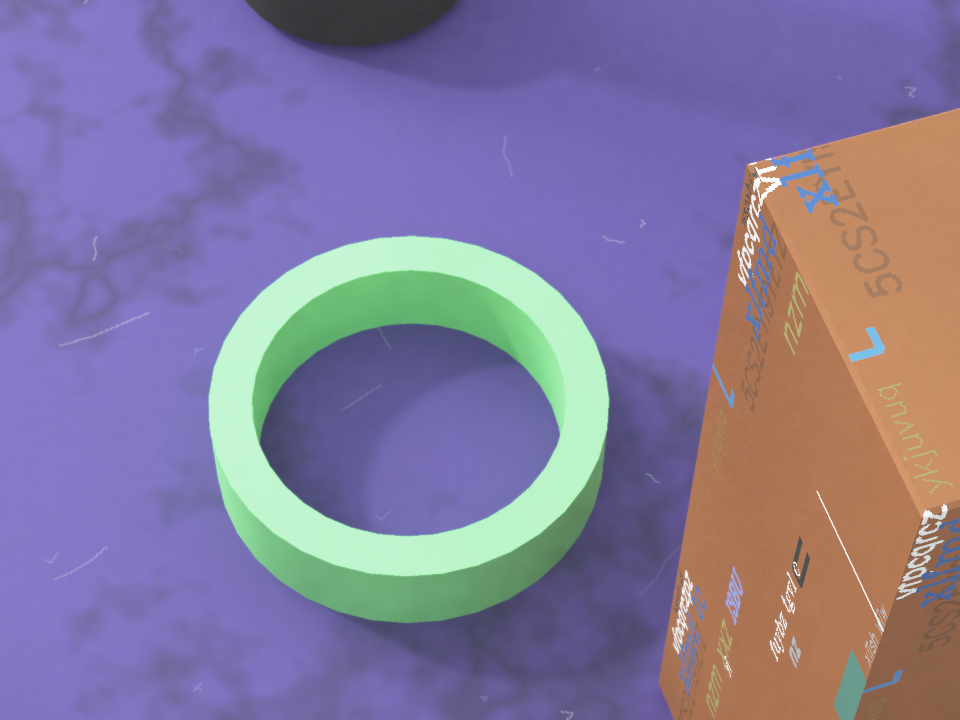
extra camera distance the spot at pixel (318, 306) compared to the spot at pixel (683, 585): 8.4 centimetres.
lens-to-spot at pixel (586, 447) distance: 57.2 centimetres.
camera range to the spot at pixel (409, 280): 60.3 centimetres.
the spot at pixel (401, 207) distance from lens: 64.0 centimetres.
the spot at pixel (492, 514) z distance from camera: 58.9 centimetres.
depth of the spot at pixel (804, 106): 66.0 centimetres.
